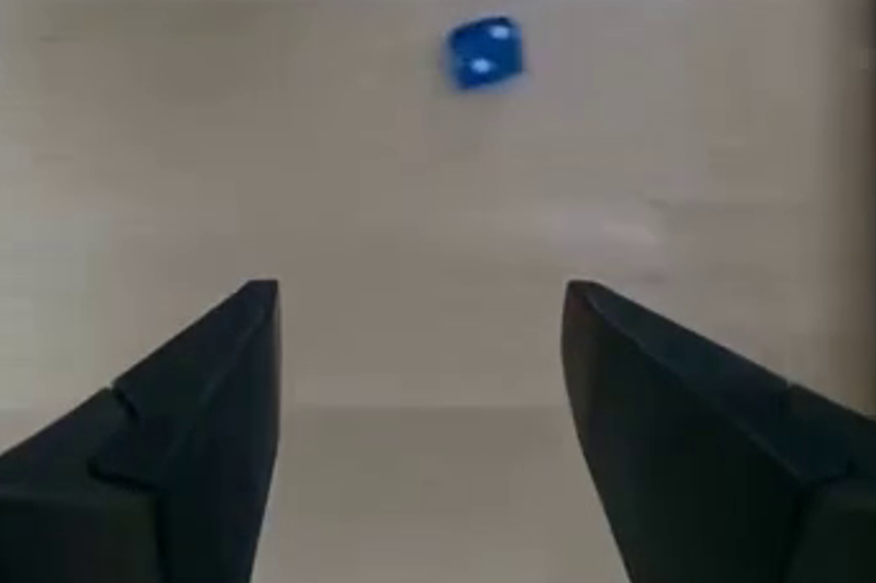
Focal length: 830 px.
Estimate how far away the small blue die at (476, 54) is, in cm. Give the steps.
Actual size: about 1.6 cm
Edge pixels: (450, 59), (520, 47)
Size in pixels = sqrt((520 - 450)^2 + (59 - 47)^2) = 71 px
Distance from the camera = focal length * actual size / size in pixels = 830 * 1.6 / 71 = 18.7 cm
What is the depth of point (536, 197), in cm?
19.2
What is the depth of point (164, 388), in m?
0.075
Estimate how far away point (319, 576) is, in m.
0.189
